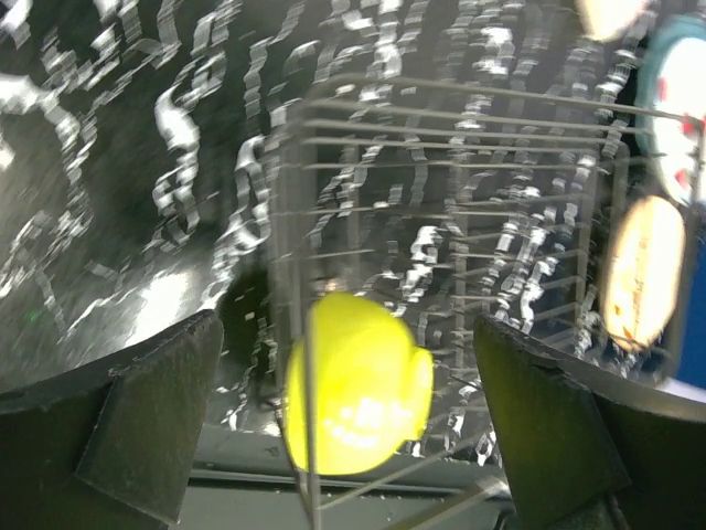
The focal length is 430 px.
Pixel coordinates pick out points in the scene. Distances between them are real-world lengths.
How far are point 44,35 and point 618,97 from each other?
553 mm

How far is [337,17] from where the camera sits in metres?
0.30

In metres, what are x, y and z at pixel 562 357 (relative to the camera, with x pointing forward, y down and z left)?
(0.104, 0.021, -0.051)

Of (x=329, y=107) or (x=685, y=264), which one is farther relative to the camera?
(x=685, y=264)

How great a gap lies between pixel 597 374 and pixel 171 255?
9.50 inches

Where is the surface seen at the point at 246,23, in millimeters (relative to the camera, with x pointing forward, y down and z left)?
(266, -153, 68)

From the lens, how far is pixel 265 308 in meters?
0.30

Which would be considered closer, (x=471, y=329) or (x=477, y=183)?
(x=477, y=183)

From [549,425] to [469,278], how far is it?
32.4 centimetres

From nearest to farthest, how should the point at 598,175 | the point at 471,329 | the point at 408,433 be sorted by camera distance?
the point at 408,433 → the point at 471,329 → the point at 598,175

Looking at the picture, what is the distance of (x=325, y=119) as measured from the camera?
1.005 feet

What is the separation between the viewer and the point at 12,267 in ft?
0.73

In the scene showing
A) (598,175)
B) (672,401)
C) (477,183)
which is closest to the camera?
(672,401)

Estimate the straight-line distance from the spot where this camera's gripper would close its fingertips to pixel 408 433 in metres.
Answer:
0.12

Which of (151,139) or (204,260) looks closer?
(151,139)

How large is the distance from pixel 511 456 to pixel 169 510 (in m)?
0.09

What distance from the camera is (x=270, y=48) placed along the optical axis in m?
0.28

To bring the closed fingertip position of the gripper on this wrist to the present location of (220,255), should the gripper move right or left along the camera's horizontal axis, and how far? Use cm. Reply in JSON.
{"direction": "left", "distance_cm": 8.6}

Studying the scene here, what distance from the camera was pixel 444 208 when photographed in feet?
1.25

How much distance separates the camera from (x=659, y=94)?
1.641 ft

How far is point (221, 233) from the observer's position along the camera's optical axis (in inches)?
11.00

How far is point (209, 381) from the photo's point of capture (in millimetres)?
137

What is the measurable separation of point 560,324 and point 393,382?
36.3 cm

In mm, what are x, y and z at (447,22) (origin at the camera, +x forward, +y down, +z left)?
(350, -202, -76)

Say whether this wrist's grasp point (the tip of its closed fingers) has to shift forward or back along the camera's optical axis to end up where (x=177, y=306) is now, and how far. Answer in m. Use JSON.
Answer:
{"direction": "forward", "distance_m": 0.123}

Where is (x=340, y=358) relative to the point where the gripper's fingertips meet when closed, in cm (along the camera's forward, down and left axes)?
(6.5, 2.5, 0.5)

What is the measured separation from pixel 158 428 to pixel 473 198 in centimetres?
35.2
